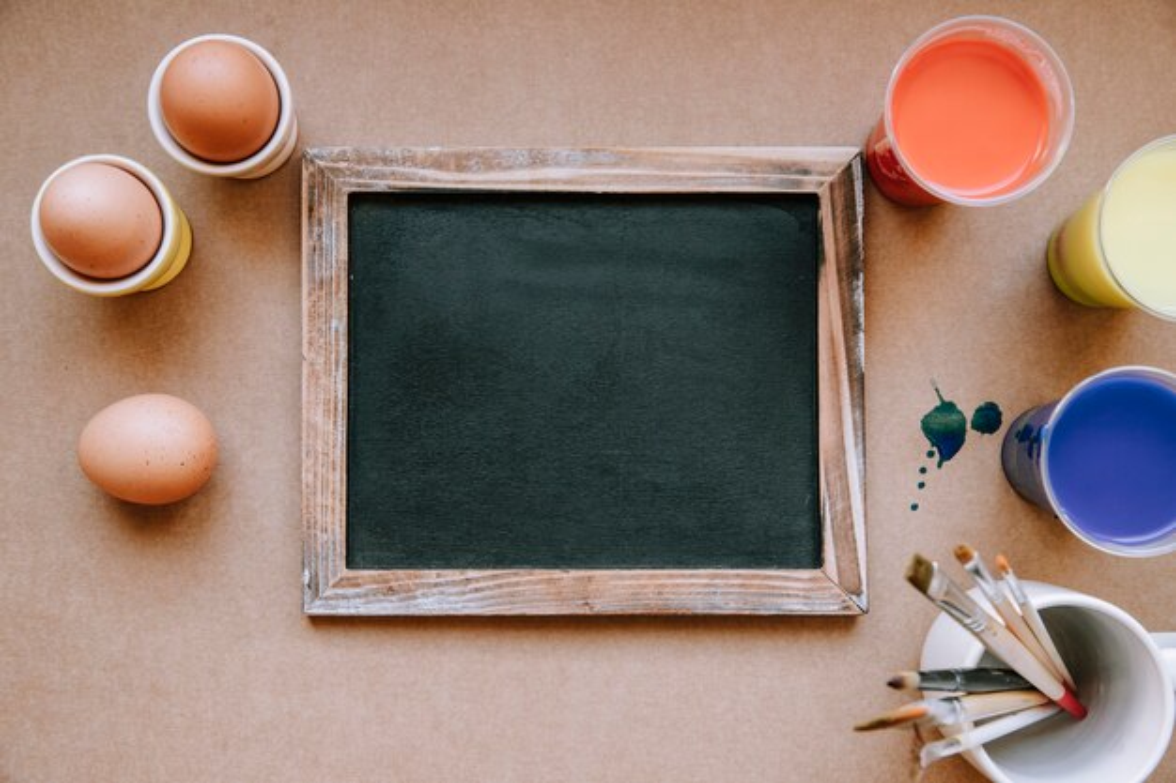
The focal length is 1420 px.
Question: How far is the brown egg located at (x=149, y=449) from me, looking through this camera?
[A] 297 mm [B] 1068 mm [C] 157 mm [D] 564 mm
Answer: D

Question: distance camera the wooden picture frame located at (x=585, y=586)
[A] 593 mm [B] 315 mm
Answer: A

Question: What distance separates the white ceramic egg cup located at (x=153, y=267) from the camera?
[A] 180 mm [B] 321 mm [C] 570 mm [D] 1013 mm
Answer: C

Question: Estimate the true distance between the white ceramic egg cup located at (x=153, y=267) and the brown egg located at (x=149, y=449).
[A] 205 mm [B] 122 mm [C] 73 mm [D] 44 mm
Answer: C

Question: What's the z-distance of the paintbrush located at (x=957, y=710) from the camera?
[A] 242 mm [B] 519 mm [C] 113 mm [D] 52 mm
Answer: B

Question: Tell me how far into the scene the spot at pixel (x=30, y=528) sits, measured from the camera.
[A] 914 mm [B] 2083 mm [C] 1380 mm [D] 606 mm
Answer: D

